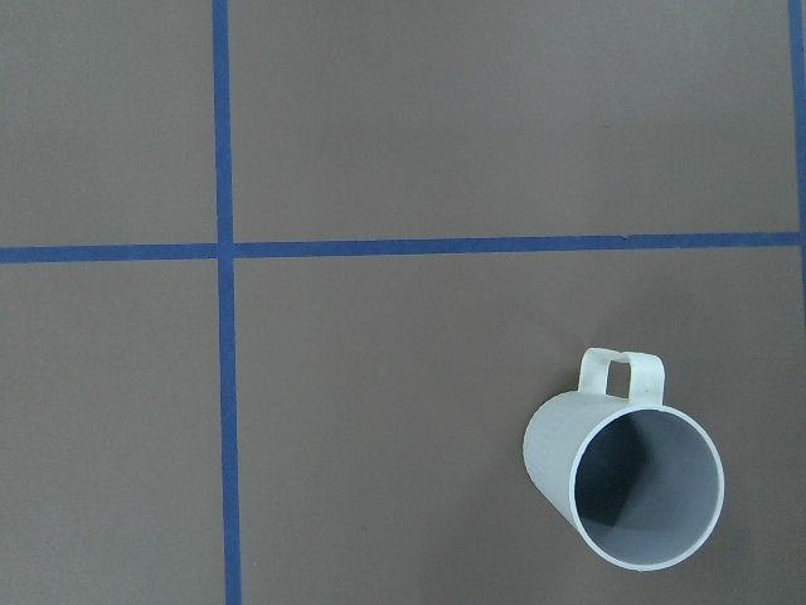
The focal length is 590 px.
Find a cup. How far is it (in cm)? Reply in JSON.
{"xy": [627, 466], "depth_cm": 37.9}
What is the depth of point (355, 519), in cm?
38.2
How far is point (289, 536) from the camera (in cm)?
37.8
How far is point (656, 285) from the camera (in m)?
0.400
